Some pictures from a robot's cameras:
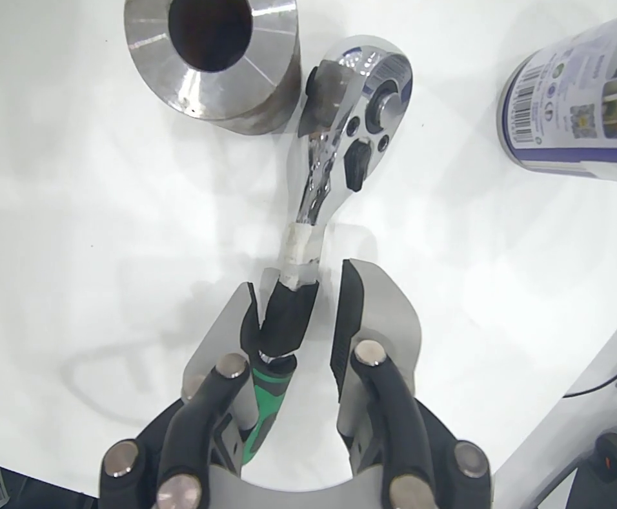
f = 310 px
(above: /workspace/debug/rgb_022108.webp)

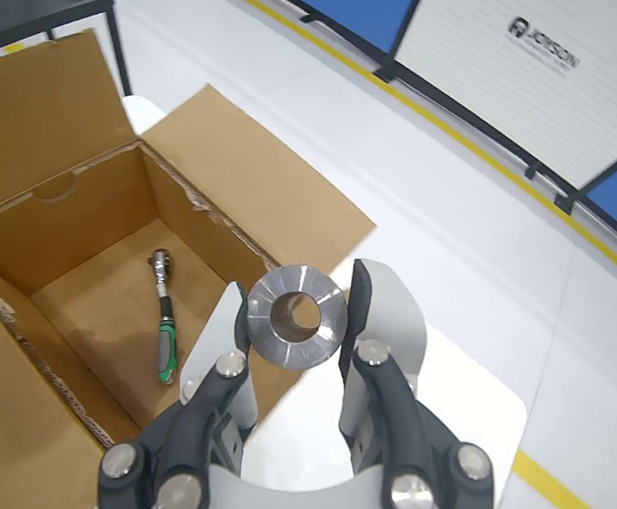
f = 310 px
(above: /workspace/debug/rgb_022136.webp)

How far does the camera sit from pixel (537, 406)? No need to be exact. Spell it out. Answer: One hundred nineteen centimetres
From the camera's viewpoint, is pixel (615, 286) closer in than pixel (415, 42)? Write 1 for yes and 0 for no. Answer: 1
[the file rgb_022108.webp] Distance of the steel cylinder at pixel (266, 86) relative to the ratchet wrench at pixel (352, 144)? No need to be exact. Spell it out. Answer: Three centimetres
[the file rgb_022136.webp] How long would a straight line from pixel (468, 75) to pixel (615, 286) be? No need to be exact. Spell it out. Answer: One hundred fifty-five centimetres
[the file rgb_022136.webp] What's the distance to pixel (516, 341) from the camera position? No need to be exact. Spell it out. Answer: One hundred thirty-four centimetres
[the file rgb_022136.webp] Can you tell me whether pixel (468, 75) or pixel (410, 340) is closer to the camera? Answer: Pixel (410, 340)
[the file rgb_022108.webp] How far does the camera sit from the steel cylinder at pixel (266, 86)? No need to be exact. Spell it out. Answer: Seven centimetres
